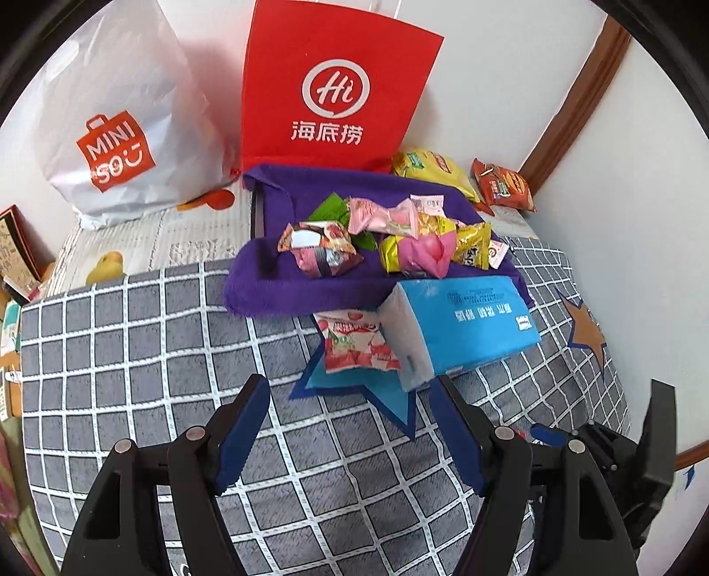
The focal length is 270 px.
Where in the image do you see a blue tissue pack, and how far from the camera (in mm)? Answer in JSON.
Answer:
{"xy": [461, 324], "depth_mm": 216}

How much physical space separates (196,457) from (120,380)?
0.625 ft

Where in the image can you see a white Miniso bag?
(120,115)

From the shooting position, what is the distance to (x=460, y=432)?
0.079 m

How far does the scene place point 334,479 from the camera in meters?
0.177

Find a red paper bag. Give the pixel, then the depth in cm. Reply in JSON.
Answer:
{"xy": [333, 98], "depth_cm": 26.3}

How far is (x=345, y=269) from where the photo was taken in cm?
26.0

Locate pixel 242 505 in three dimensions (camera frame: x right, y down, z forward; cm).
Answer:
(-7.8, 14.4, 14.9)

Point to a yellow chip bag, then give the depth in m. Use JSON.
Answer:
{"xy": [434, 171], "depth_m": 0.419}

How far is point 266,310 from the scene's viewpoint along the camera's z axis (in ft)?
0.749

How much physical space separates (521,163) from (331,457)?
774 mm

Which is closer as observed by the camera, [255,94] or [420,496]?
[420,496]

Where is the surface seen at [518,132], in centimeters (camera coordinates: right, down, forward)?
(40.1, -41.6, 45.2)

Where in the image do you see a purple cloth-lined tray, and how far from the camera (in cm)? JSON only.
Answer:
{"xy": [284, 293], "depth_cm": 22.2}

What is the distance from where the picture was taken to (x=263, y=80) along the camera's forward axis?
218mm

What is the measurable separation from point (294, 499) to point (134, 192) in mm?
363

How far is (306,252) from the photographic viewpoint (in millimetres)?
229

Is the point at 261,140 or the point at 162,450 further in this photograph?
the point at 261,140

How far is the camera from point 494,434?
0.069 meters

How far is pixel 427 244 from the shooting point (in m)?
0.254

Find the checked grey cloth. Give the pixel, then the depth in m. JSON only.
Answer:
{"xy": [133, 355], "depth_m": 0.183}

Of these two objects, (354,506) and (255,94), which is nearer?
(354,506)

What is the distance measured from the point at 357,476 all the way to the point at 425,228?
0.237m
